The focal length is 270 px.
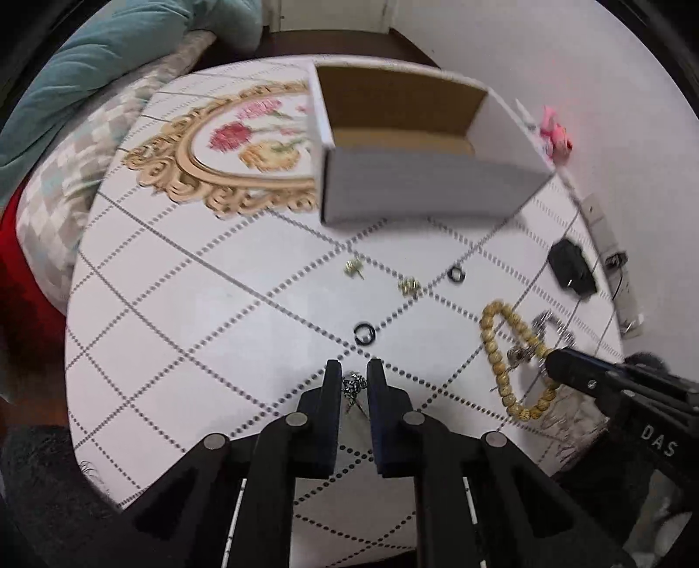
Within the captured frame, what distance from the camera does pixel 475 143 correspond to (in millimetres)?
228

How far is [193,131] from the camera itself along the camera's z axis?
20.0cm

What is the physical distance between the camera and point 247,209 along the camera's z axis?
0.584 ft

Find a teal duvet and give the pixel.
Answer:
(88, 66)

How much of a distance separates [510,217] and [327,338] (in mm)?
200

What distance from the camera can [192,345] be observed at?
14.4 centimetres

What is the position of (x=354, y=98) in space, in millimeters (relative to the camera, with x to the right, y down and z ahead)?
(2, -173, 187)

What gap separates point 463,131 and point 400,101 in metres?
0.087

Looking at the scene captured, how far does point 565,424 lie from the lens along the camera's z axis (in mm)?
156

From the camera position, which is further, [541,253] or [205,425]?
[541,253]

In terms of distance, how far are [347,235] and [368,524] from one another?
0.194 m

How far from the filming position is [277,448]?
59mm

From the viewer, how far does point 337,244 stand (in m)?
0.178

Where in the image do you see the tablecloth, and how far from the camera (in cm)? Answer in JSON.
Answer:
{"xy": [175, 284], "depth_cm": 15.4}

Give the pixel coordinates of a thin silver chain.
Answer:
(352, 386)

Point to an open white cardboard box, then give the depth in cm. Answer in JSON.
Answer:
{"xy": [420, 192], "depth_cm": 16.4}

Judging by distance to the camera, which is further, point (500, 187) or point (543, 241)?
point (543, 241)

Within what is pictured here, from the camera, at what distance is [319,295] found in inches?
6.52

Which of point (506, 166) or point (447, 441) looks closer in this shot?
point (447, 441)

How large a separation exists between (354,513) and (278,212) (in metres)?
0.209

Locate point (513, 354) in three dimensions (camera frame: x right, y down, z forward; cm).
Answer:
(11.8, 4.2, 16.8)
